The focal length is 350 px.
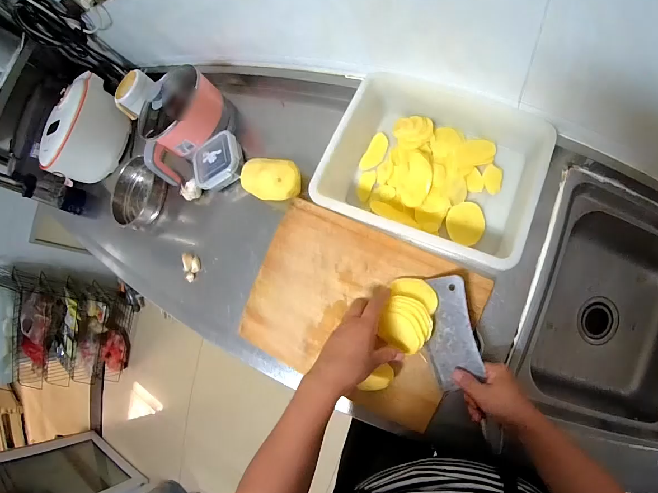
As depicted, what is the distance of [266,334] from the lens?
562 millimetres

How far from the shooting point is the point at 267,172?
565 millimetres

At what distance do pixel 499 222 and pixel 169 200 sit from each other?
680mm

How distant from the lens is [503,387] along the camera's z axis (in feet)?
1.234

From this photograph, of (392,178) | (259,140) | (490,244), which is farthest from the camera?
(259,140)

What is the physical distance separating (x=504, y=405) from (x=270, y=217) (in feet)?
1.676

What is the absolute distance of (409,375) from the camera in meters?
0.473

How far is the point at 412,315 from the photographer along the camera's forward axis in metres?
0.457

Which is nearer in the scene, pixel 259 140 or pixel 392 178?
pixel 392 178

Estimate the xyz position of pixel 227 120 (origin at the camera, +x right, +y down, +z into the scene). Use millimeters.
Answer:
(-226, -265, 679)

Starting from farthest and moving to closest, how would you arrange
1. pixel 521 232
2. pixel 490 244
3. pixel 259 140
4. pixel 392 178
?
pixel 259 140 > pixel 392 178 > pixel 490 244 > pixel 521 232

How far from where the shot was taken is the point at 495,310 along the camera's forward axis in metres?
0.467

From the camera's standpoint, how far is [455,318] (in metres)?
0.444

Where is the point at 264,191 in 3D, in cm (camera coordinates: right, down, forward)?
(-10.8, -8.9, 55.6)

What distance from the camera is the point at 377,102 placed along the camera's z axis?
54.8 cm

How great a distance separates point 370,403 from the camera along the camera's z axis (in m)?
0.489

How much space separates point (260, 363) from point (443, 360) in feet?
1.032

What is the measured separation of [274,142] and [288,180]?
0.699 feet

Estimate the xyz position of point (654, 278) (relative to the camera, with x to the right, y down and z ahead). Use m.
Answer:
(0.719, 0.062, 0.515)

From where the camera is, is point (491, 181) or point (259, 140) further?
point (259, 140)

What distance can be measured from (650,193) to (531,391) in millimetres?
403

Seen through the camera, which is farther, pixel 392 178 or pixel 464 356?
pixel 392 178

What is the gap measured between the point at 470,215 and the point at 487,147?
5.12 inches
